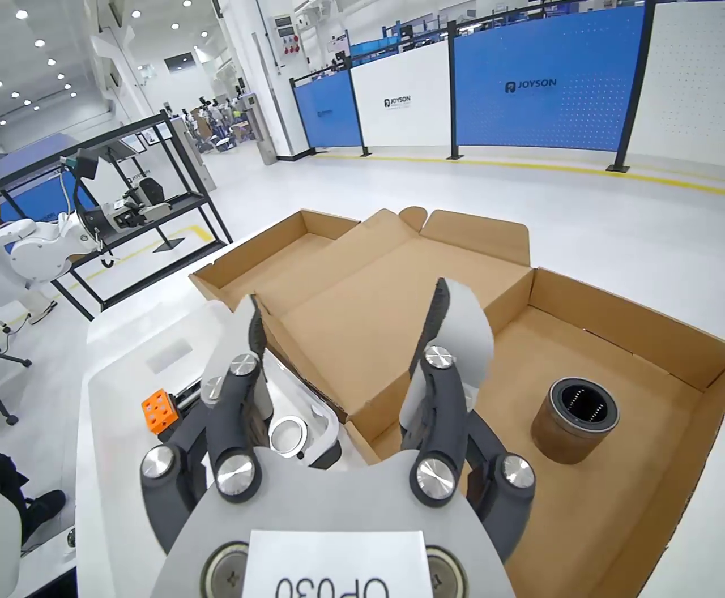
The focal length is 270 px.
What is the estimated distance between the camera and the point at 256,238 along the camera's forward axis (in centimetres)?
64.0

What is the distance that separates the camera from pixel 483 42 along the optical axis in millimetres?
2094

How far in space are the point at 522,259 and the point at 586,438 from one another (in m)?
0.229

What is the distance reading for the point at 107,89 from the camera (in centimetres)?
412.8

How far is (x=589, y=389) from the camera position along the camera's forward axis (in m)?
0.224

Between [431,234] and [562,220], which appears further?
[562,220]

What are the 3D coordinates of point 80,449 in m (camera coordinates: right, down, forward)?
(-0.397, 0.227, 0.386)

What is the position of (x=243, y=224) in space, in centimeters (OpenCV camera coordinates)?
(-105.3, -70.4, 273.5)

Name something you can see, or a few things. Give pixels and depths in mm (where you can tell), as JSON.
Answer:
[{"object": "white table", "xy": [113, 337], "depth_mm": 590}, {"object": "orange block", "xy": [156, 411], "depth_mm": 342}, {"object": "brown cylinder", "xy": [575, 421], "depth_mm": 204}, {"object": "clear tray", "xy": [332, 421]}, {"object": "flat cardboard box", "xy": [622, 338], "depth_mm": 299}]

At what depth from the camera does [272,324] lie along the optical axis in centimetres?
36.9

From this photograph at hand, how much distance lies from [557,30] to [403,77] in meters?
1.420

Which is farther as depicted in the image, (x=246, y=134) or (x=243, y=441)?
(x=246, y=134)

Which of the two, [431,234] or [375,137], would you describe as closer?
[431,234]

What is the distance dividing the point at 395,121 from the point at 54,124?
541.6 centimetres

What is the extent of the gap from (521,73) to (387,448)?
9.681ft

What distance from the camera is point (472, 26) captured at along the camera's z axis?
223.0 cm

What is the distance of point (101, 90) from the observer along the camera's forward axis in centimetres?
416.6

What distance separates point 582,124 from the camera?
1927 millimetres
